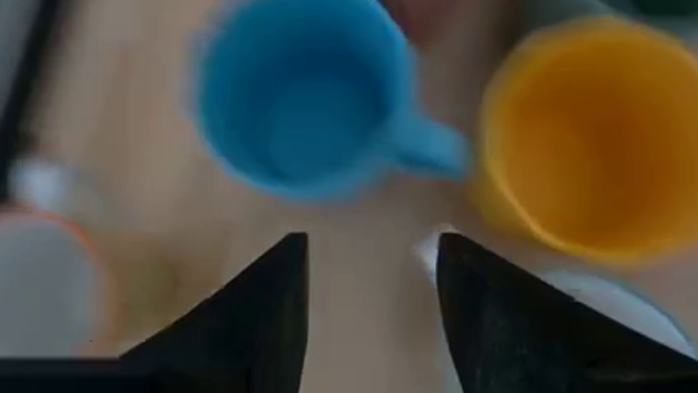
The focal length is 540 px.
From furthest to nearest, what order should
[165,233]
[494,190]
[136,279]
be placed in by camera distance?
[165,233], [136,279], [494,190]

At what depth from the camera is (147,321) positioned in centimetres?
32.3

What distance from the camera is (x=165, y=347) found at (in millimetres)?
63

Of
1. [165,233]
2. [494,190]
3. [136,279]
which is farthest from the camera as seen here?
[165,233]

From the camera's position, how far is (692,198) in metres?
0.196

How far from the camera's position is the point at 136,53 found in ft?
1.130

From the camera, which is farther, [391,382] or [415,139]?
[391,382]

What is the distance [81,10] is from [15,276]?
0.210m

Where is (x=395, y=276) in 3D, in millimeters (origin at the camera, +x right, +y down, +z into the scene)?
(24, 42, 284)

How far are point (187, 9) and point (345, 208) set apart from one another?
178 millimetres

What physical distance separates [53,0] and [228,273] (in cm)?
22.7

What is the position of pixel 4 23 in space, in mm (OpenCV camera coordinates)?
(-232, -116, 344)

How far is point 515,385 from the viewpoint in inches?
2.92

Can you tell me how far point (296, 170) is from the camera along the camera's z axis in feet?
0.926

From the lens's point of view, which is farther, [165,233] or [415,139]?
[165,233]

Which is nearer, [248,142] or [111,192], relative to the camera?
[248,142]

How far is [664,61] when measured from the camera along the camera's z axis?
7.81 inches

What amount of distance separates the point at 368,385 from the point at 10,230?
18.3 centimetres

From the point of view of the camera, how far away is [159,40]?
0.344 meters

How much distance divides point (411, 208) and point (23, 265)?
18.3 centimetres

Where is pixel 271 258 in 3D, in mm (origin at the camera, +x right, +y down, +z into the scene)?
(-13, 11, 93)

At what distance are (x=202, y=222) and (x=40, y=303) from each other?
0.124 metres

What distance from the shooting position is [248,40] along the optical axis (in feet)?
0.743
